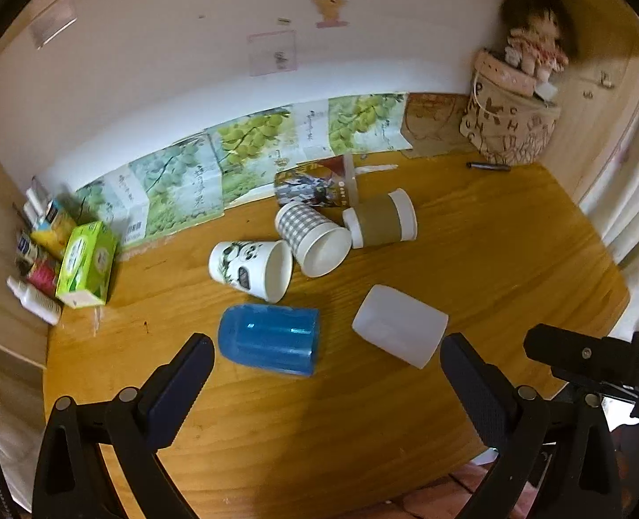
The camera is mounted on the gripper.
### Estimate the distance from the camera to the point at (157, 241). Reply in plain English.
Estimated at 378 mm.

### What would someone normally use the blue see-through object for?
Holding drinks

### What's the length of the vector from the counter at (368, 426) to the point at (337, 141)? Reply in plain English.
Close to 456 mm.

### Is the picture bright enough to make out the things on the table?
Yes, the scene is well lit and the objects on the table are easy to see.

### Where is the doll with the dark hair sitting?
The doll is on top of the patterned container with letters on it, at the back right of the table.

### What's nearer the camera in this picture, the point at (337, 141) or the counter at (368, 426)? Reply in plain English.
Closer: the counter at (368, 426)

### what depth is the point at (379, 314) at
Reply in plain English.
Close to 263 mm.

